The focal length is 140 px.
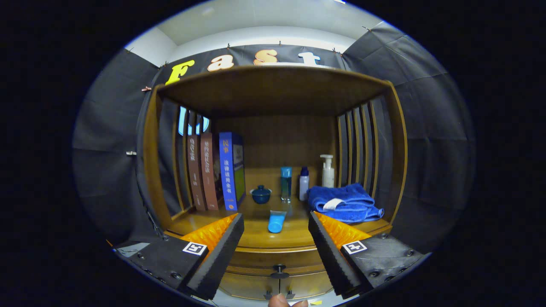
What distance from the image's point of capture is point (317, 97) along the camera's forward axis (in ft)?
1.097

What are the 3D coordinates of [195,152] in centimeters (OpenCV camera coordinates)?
(-22.7, -2.2, 34.8)

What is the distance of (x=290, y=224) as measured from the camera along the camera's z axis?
1.012 feet

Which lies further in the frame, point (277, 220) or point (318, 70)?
point (277, 220)

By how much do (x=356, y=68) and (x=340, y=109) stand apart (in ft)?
3.148

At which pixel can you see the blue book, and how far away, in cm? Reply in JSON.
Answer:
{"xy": [230, 171], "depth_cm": 38.0}

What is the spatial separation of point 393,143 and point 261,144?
17.64 inches

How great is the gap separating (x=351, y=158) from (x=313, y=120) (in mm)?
232

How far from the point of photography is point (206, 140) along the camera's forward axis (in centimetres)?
36.1

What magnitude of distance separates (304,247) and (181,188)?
34.2cm

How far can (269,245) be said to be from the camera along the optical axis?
0.222 metres

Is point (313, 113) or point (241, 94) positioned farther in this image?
point (313, 113)

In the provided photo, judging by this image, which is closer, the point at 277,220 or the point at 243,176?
the point at 277,220

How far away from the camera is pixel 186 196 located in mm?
351

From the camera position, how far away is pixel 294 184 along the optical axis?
0.537 metres

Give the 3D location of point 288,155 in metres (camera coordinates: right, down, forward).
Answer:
(0.047, -0.017, 0.540)

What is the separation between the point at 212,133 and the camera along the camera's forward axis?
1.196 feet

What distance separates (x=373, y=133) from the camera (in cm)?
31.0
